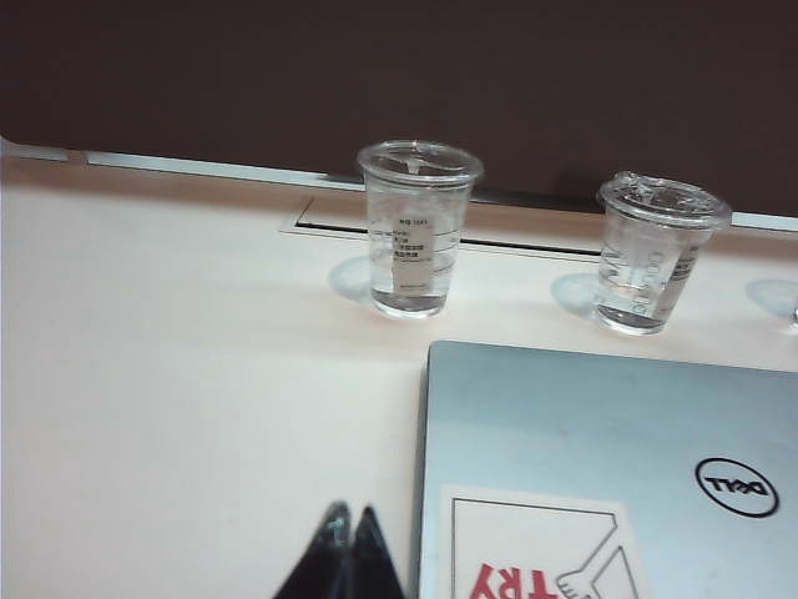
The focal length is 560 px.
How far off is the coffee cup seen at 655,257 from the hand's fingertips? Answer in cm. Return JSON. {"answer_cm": 38.6}
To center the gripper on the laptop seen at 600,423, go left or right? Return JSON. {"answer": "right"}
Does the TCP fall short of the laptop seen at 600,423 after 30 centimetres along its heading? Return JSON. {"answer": false}
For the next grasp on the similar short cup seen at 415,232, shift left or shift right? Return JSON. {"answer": "right"}
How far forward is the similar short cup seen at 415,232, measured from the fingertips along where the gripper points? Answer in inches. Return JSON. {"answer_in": 12.7}
